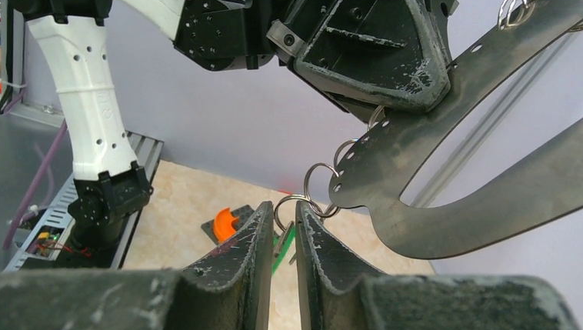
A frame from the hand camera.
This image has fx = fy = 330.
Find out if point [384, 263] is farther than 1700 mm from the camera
no
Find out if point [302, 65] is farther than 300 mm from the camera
no
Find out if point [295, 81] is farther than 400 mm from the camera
yes
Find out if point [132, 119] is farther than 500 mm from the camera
yes
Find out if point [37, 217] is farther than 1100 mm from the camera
no
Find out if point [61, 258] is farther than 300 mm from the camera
yes
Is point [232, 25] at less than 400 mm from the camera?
yes
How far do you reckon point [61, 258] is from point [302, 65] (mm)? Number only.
484
